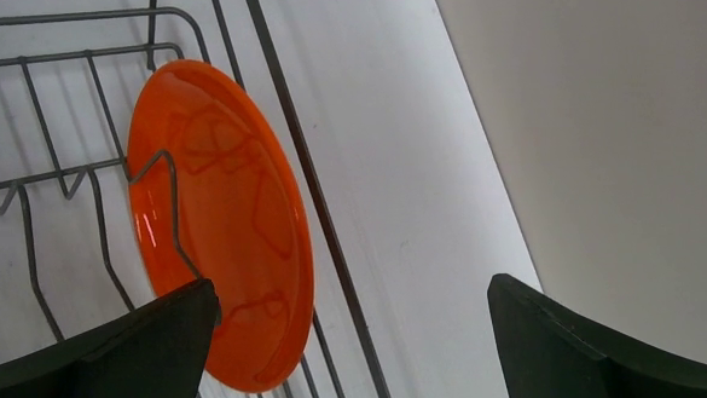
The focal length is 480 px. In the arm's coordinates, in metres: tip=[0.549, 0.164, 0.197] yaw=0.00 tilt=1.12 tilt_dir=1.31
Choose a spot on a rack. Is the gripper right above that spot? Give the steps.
Rack: pixel (1, 192)
Going straight down, the gripper lands at: (317, 293)
Error right in the picture: about -0.123 m
Error up in the picture: about 0.056 m
Picture right, in the arm's axes = (cos(yaw), sin(yaw)) = (cos(0.00), sin(0.00)) = (1.000, 0.000)
Picture up, in the arm's axes = (-sin(yaw), cos(yaw)) = (0.000, 1.000)
Move = error right * picture right + error up * picture up = -0.123 * (1.000, 0.000) + 0.056 * (0.000, 1.000) = (-0.123, 0.056) m
New position = tip + move = (0.549, 0.164) + (-0.123, 0.056) = (0.426, 0.220) m
Length of the move = sqrt((-0.123)^2 + 0.056^2) = 0.135 m
Lined up (within 0.02 m)? 0.135 >= 0.02, so no
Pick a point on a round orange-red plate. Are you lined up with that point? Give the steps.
Round orange-red plate: pixel (185, 120)
Going straight down, the gripper lands at: (317, 293)
Error right in the picture: about -0.044 m
Error up in the picture: about 0.076 m
Picture right, in the arm's axes = (cos(yaw), sin(yaw)) = (cos(0.00), sin(0.00)) = (1.000, 0.000)
Picture up, in the arm's axes = (-sin(yaw), cos(yaw)) = (0.000, 1.000)
Move = error right * picture right + error up * picture up = -0.044 * (1.000, 0.000) + 0.076 * (0.000, 1.000) = (-0.044, 0.076) m
New position = tip + move = (0.549, 0.164) + (-0.044, 0.076) = (0.505, 0.240) m
Length of the move = sqrt((-0.044)^2 + 0.076^2) = 0.088 m
Lined up (within 0.02 m)? 0.088 >= 0.02, so no
